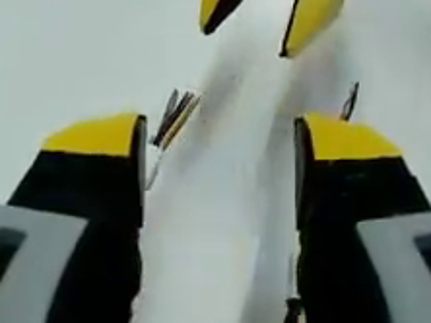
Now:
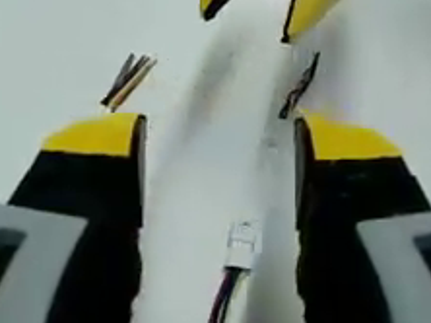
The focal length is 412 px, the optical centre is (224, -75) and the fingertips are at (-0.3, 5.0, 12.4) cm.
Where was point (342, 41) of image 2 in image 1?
[346, 57]
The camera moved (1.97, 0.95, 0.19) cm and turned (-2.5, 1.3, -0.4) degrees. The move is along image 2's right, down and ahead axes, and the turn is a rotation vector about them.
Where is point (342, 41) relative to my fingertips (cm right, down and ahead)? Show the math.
In image 1: (346, 57)
Lens distortion: too large to triangulate
Depth by eye ~ 29.6 cm
Right of the camera ~ 9.0 cm
Down from the camera ~ 8.9 cm
Offset = (right, down, depth) - fingertips = (9.0, 8.9, 29.6) - (-0.3, 5.0, 12.4) = (9.3, 3.9, 17.2) cm
Would the fingertips close on that exact spot? no
